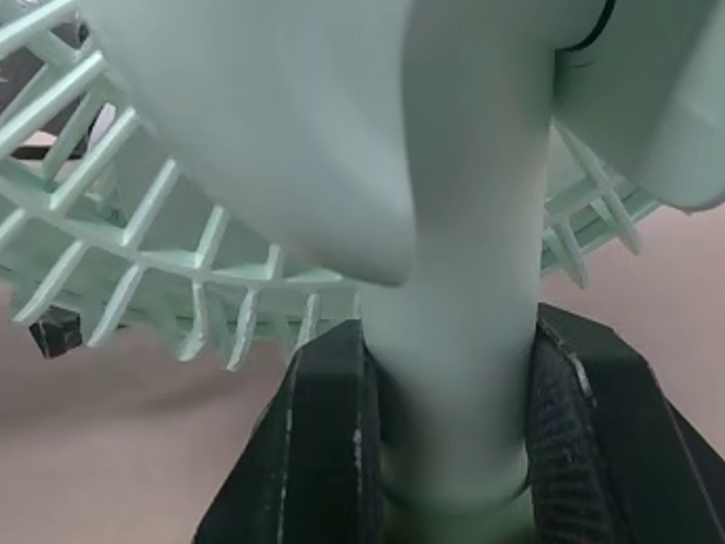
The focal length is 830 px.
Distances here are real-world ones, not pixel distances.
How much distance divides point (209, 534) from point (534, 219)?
0.125 ft

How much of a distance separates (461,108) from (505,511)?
0.05 meters

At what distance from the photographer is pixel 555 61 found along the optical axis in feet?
0.22

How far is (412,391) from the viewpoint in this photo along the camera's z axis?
0.272 feet

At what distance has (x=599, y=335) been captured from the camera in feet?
0.26

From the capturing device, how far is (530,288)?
0.08 meters

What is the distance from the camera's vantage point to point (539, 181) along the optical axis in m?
0.07

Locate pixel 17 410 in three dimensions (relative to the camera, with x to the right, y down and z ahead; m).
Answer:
(-0.107, 0.043, 0.259)

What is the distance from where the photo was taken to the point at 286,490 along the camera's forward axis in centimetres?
6.6

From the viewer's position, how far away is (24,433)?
0.824ft

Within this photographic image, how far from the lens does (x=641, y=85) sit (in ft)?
0.20

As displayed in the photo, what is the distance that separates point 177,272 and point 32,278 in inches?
0.64

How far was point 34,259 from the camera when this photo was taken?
87 millimetres

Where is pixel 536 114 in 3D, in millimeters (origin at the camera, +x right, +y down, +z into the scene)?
(14, -13, 66)

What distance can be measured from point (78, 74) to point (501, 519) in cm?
6.3

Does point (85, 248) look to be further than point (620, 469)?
Yes

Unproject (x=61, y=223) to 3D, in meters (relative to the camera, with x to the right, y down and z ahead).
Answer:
(-0.029, -0.005, 0.081)

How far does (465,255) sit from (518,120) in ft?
0.04

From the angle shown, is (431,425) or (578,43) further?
(431,425)
